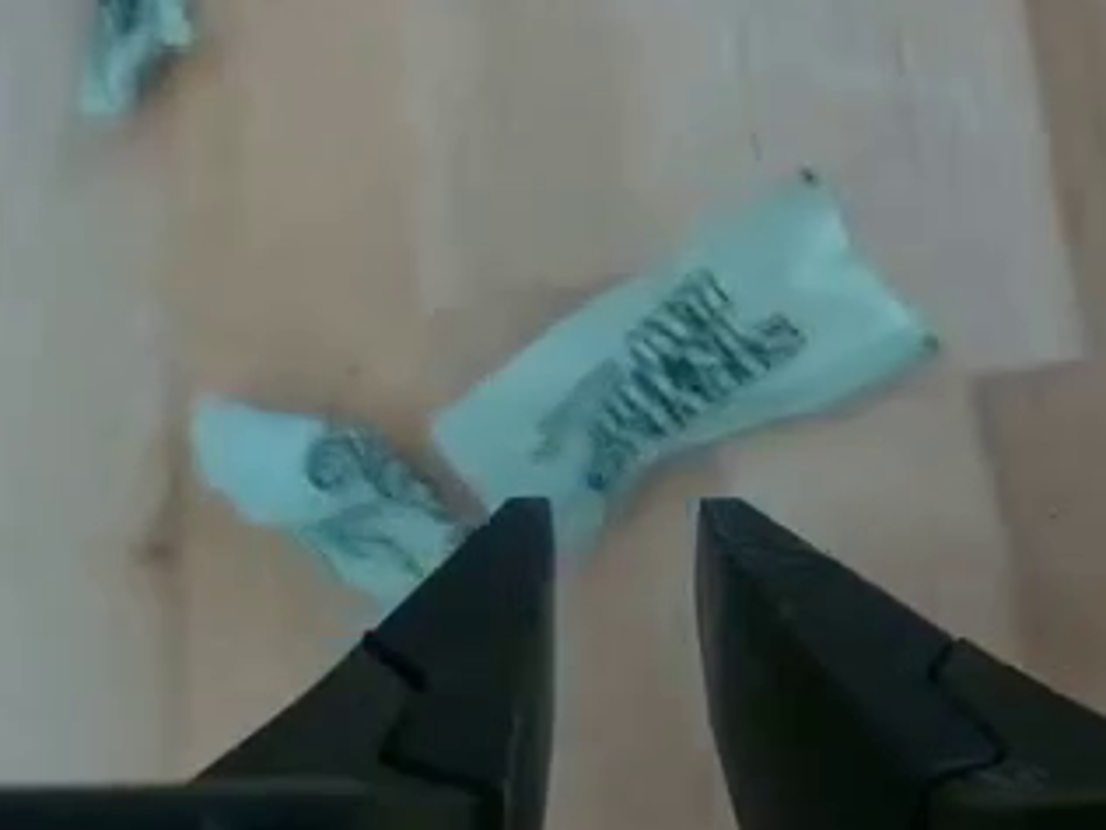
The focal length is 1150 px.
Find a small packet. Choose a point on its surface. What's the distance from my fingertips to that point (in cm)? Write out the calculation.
Where the fingertips would meet: at (648, 560), depth ≈ 10.9 cm
Small packet: at (761, 330), depth ≈ 14.4 cm
Ahead = object depth - fingertip depth = 14.4 - 10.9 = 3.5 cm
Right of the fingertips ≈ 1.7 cm
Down from the fingertips ≈ -2.3 cm
Distance = √(ahead² + right² + down²) = √(3.5² + 1.7² + (-2.3)²) = 4.5 cm
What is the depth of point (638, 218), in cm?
15.6
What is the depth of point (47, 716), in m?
0.180
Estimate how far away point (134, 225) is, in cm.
19.0
